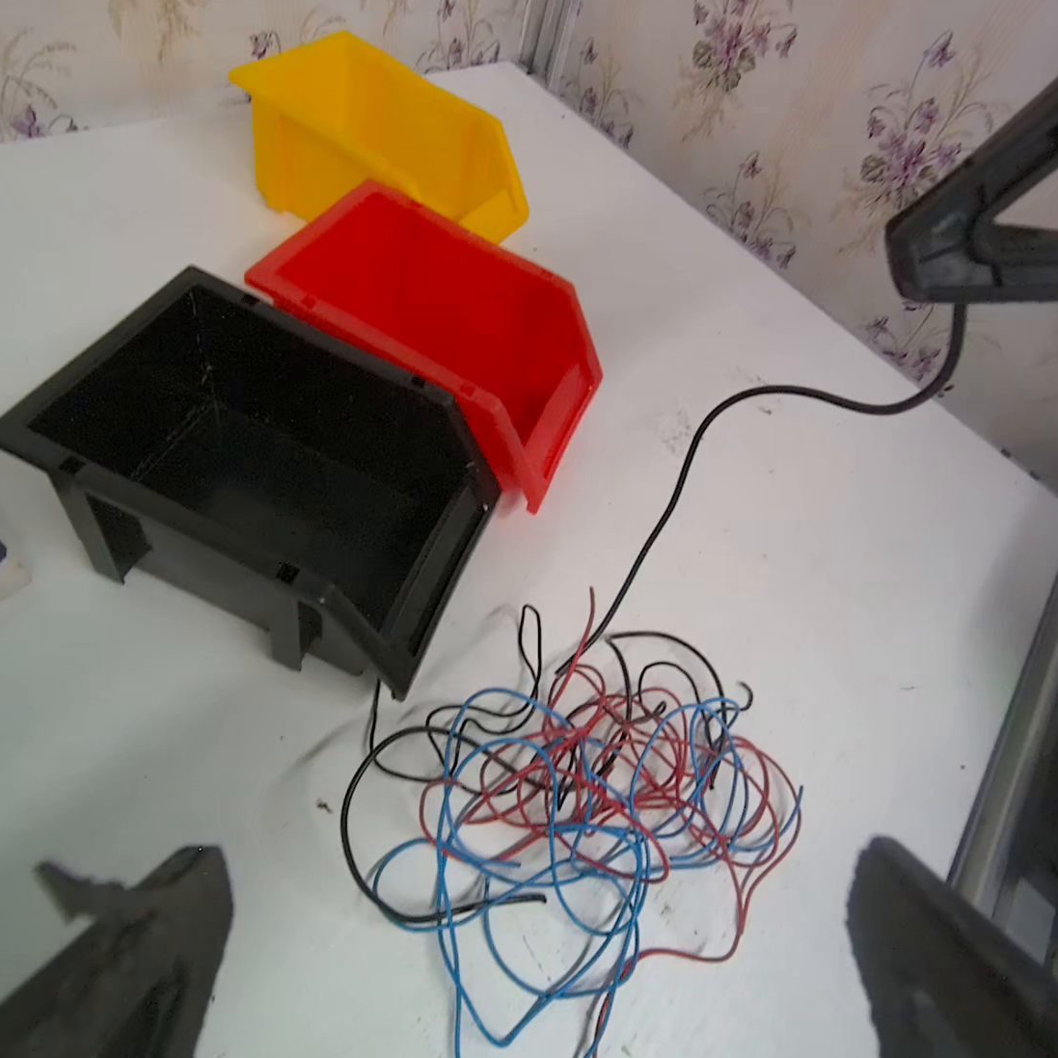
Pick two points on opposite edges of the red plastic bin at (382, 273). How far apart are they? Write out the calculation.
Actual span ≈ 18.1 cm
Edge pixels: (323, 214), (579, 421)
Apparent span = √((579 − 323)² + (421 − 214)²) = 329 px
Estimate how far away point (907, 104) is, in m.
0.591
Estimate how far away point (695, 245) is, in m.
0.617
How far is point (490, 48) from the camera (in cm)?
73.6
